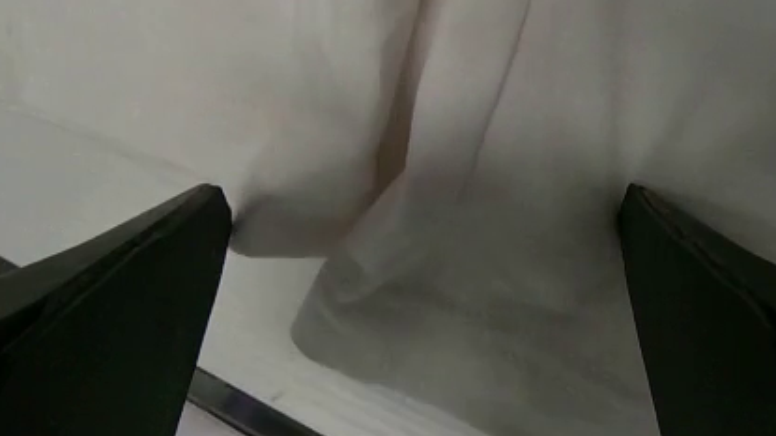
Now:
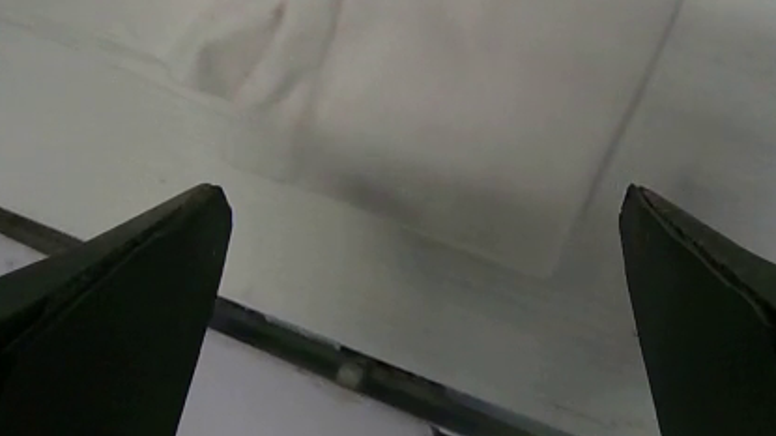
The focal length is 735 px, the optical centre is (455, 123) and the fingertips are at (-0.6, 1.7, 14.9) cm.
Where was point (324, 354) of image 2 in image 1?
out of view
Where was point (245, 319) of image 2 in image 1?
[271, 413]
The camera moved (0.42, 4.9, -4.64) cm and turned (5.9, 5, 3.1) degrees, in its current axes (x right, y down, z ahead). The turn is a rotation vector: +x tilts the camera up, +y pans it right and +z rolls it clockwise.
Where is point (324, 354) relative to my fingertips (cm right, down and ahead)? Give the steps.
Same point in image 1: out of view, so can't triangulate
Estimated depth ≈ 24.7 cm
Right of the camera = (x - centre x) × depth / focal length = (324 - 455) × 24.7 / 735 = -4.4 cm
Down from the camera = (y - centre y) × depth / focal length = (354 - 123) × 24.7 / 735 = 7.8 cm
Offset = (right, down, depth) - fingertips = (-4.4, 7.8, 24.7) - (-0.6, 1.7, 14.9) = (-3.8, 6.1, 9.8) cm
Is that point where the fingertips would close? no
